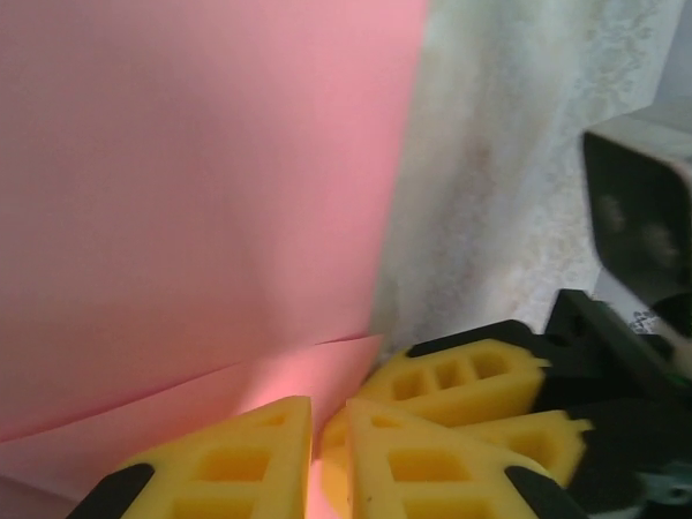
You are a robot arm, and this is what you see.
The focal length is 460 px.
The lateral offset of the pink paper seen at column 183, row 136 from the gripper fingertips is 2.3 cm left.
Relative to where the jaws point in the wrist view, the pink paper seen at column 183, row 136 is 5.7 cm up.
